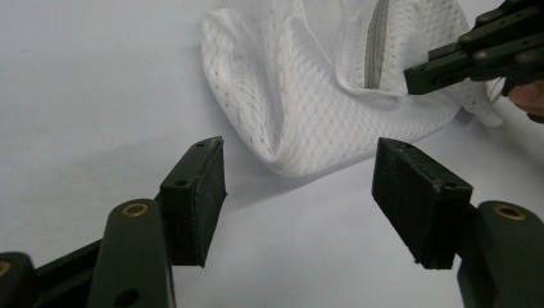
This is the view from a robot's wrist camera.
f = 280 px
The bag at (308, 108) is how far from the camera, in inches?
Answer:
7.0 inches.
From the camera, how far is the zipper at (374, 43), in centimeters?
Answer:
21.4 centimeters.
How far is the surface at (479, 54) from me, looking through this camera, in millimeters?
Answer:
194 millimeters.
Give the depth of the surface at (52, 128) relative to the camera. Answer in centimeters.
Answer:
12.5 centimeters.
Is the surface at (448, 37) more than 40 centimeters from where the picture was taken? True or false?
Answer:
False.
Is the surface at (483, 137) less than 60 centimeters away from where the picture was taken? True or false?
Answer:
True.
